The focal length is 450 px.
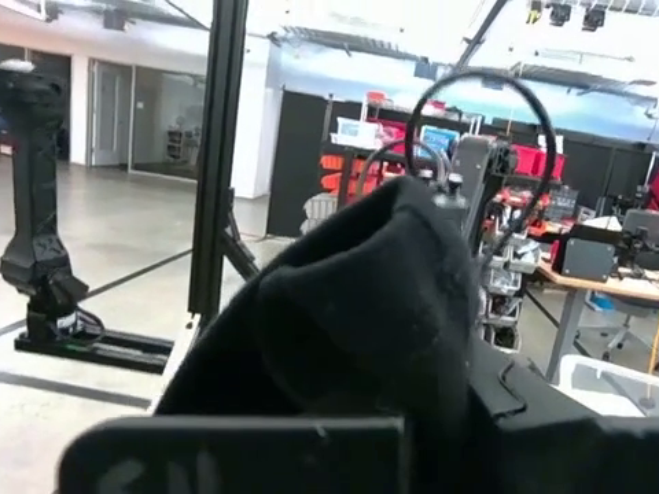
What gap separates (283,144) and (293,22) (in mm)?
1491

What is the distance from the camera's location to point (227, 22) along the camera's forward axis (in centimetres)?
56.3

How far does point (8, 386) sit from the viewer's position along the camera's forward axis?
197.1cm

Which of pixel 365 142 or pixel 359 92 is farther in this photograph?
pixel 359 92

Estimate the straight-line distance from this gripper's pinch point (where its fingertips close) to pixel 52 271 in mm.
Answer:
704

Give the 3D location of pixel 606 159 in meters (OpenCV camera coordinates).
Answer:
(2.689, -0.849, 4.045)

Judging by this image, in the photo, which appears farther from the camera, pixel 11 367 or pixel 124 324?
pixel 124 324

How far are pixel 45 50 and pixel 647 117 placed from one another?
6264 millimetres

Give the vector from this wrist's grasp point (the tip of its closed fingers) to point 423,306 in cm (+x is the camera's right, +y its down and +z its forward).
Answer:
(-0.6, -0.9, -3.9)

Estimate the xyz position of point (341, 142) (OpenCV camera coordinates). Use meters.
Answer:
(0.079, -0.643, 2.725)

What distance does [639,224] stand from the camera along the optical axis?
251.2 centimetres

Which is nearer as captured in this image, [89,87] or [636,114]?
[636,114]

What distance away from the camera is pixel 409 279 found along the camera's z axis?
0.07m

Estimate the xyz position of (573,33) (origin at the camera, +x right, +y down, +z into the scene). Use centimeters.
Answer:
(215.7, -189.3, 370.4)

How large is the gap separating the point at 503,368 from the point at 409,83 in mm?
4873

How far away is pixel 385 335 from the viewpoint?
0.220 ft

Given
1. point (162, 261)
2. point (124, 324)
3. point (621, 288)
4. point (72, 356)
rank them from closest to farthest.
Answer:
point (72, 356), point (621, 288), point (124, 324), point (162, 261)

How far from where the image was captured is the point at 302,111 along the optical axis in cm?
375.3

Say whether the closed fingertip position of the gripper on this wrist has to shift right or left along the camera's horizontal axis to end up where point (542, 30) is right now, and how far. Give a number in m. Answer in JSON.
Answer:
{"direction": "right", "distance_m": 1.903}

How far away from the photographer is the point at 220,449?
1.41 inches

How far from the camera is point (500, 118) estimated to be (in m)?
4.25

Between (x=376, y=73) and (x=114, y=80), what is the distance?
2.94 meters

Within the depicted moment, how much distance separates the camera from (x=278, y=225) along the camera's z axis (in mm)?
3954

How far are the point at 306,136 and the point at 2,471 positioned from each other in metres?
2.92

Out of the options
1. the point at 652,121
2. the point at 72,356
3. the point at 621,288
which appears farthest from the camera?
the point at 652,121

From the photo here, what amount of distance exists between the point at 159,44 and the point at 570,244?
15.073ft

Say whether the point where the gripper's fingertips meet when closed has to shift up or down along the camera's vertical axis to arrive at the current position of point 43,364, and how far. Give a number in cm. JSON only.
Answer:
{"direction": "down", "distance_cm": 52.1}
